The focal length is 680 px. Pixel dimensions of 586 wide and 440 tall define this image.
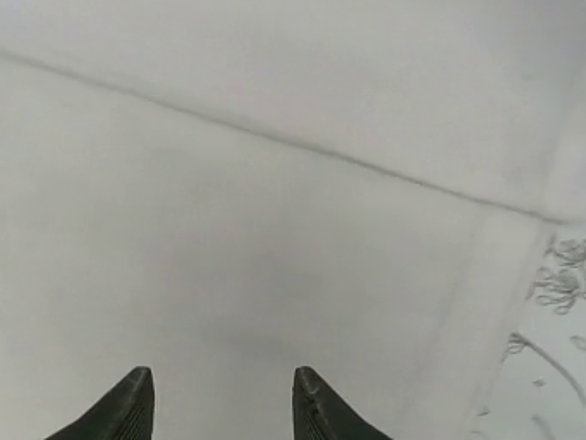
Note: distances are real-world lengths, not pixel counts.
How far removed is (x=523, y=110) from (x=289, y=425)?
0.136m

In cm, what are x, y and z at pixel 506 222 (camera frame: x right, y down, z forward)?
(7.2, 0.2, 24.0)

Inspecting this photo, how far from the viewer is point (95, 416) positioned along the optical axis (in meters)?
0.105

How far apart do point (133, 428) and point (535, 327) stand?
17.0 centimetres

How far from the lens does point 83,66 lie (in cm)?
24.6

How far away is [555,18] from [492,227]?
7.2 cm

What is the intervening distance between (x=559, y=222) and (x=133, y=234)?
5.85 inches

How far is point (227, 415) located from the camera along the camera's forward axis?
0.240m

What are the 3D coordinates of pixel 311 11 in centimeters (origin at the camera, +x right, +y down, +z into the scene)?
(0.6, -7.2, 24.5)

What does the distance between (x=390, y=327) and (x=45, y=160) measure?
139 millimetres

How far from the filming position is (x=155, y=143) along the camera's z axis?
245mm

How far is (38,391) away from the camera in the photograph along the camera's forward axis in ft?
0.796

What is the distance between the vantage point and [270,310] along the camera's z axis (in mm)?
241

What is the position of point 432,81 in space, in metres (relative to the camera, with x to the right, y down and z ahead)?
(0.047, -0.047, 0.243)

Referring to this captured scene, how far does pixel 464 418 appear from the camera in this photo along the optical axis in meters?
0.238

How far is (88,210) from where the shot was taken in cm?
24.4

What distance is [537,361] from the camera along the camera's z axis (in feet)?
0.782

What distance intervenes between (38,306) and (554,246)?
7.30 inches
